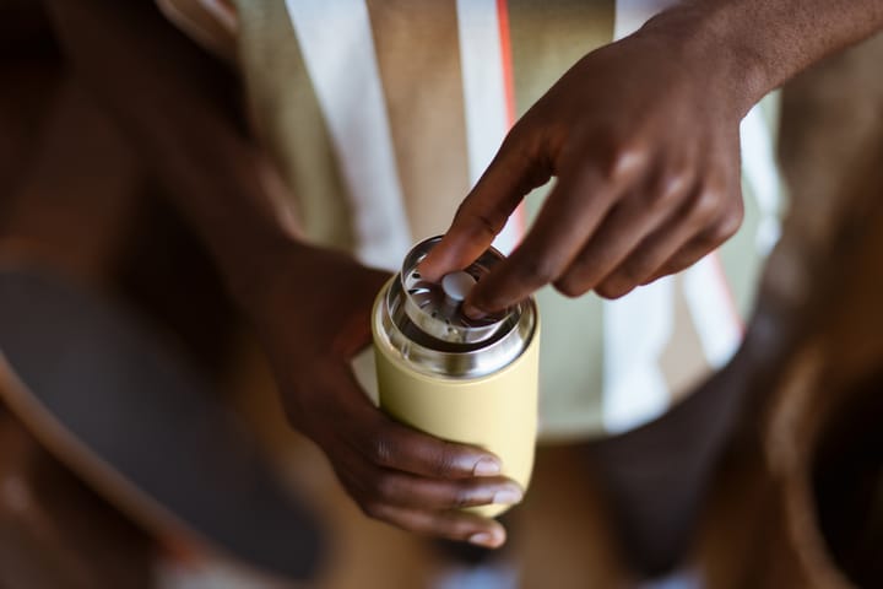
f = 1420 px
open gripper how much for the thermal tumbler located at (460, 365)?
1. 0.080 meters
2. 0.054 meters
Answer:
1. 0.080 meters
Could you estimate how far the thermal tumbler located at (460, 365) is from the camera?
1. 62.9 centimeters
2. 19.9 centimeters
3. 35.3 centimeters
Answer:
1. 62.9 centimeters
